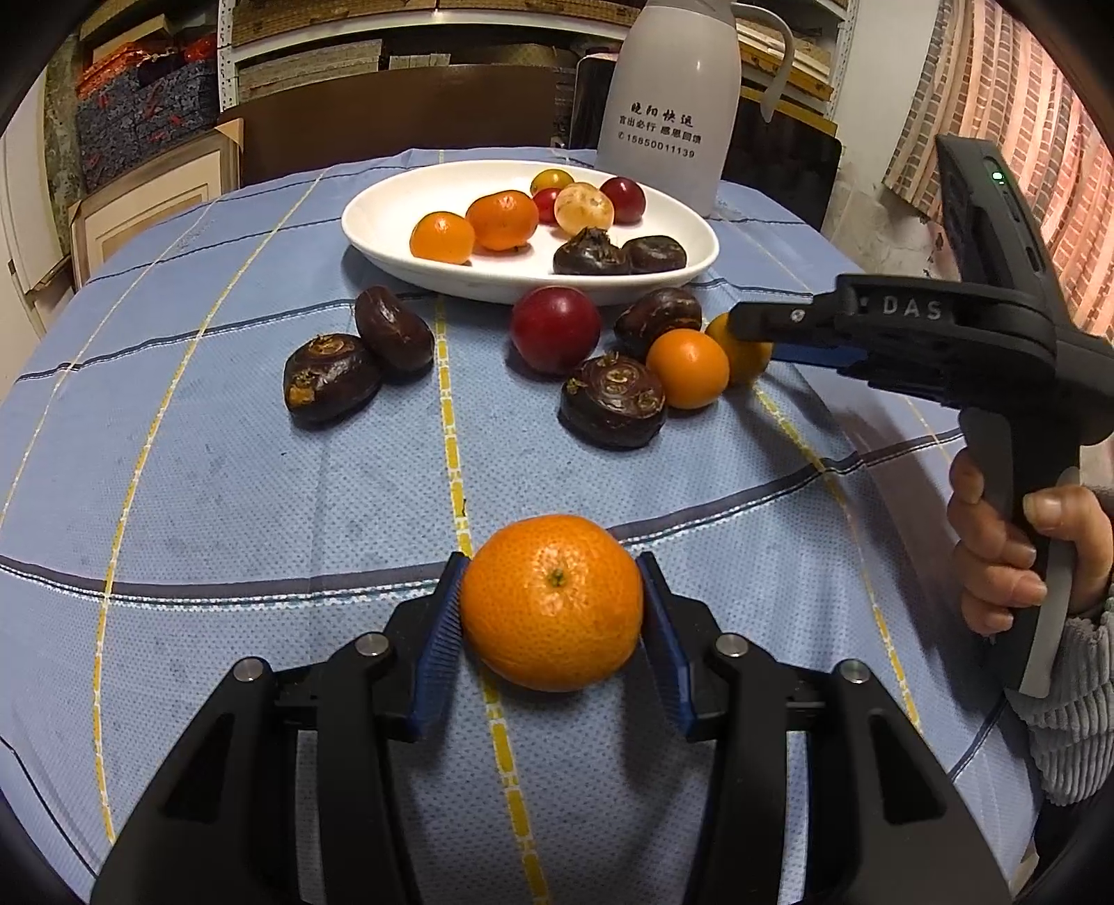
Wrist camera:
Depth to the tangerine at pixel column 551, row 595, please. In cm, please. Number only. 9.1
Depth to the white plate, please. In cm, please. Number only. 24.8
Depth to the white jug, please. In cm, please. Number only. 30.7
